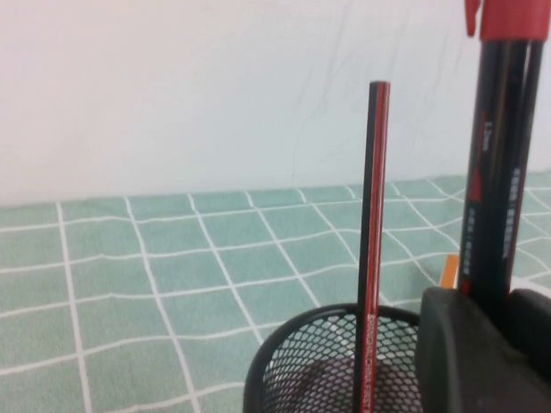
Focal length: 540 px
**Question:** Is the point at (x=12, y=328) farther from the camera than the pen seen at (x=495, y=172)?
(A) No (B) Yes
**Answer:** (B) Yes

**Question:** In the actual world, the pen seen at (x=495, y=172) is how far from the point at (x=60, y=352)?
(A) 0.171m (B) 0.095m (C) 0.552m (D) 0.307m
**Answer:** (D) 0.307m

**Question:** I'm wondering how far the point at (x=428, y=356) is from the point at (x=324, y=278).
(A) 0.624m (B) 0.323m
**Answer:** (B) 0.323m

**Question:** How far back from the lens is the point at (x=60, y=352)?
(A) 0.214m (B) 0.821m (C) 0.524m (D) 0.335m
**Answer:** (D) 0.335m

